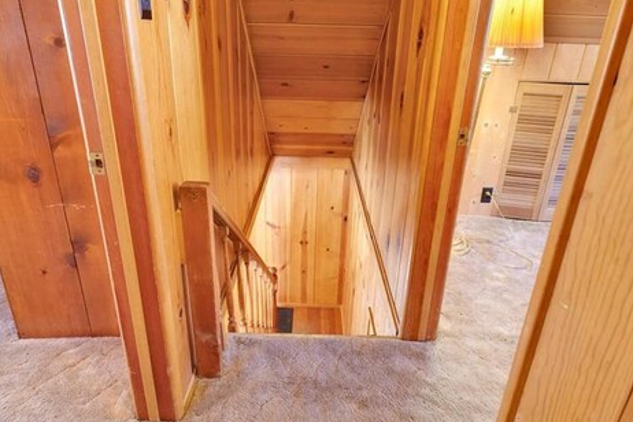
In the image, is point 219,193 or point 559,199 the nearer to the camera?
point 559,199

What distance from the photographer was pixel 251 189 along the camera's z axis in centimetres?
299

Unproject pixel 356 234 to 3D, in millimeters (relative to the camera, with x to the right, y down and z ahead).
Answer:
(360, 213, 3577)

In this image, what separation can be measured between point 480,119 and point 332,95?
1099 millimetres

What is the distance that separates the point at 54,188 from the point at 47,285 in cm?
43

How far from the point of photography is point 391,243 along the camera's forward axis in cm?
208

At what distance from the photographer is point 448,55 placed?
1.28 m

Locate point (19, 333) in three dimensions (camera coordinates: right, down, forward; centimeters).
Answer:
(-126, 52, 163)

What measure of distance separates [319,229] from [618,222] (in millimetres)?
4024

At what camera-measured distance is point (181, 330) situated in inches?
51.9

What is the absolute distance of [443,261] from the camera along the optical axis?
1.57 m

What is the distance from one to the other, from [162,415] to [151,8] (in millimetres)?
1243

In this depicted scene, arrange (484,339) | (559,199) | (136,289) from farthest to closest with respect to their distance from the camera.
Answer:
(484,339), (136,289), (559,199)

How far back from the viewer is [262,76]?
2.70 m

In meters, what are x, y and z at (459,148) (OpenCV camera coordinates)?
(0.51, -0.22, 1.41)

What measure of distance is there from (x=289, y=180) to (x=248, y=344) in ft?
8.83

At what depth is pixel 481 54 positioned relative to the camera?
1.29 m

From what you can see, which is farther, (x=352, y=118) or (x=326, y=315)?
(x=326, y=315)

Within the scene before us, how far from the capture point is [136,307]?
44.7 inches

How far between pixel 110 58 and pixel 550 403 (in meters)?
1.09

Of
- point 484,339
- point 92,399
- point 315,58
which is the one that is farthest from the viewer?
point 315,58

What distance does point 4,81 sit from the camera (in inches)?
49.2

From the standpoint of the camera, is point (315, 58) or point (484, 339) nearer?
point (484, 339)
